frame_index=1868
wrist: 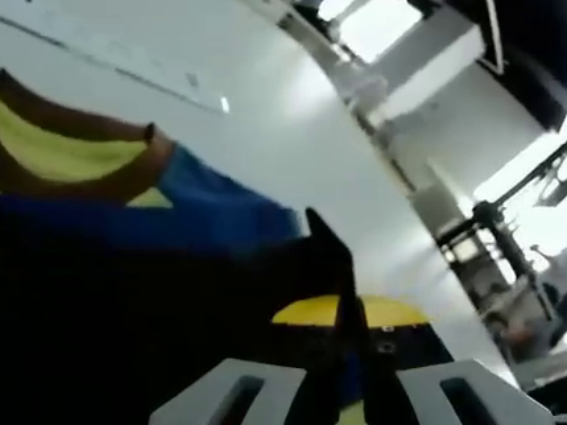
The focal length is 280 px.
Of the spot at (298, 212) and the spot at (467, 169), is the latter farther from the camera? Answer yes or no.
yes
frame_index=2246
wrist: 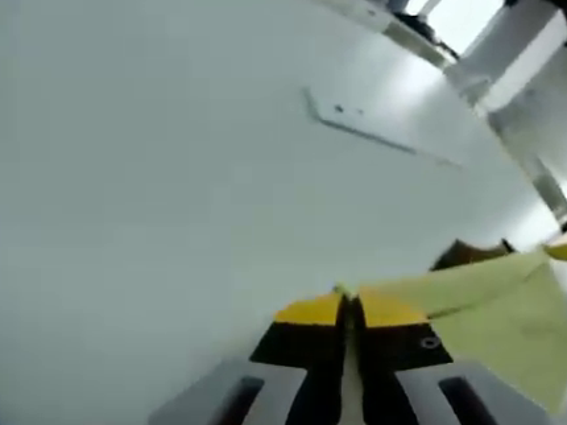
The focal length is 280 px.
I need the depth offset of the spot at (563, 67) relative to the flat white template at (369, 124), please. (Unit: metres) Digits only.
1.971
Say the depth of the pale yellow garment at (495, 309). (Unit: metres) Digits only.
0.161
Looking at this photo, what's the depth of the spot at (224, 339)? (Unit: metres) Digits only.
0.104
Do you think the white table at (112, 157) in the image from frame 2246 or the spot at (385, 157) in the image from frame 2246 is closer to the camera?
white table at (112, 157) in the image from frame 2246
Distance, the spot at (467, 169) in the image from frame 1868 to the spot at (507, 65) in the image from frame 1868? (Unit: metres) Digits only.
1.856
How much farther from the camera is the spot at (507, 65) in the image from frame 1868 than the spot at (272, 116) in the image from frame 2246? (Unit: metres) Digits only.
2.612
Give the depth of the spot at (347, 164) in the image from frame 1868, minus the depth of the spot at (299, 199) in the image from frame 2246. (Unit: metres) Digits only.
0.235
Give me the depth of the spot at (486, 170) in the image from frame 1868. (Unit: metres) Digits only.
3.325
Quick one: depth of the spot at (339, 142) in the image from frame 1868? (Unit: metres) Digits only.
0.446
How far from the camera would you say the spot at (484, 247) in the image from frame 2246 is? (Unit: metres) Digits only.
0.227
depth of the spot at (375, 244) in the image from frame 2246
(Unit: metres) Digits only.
0.169
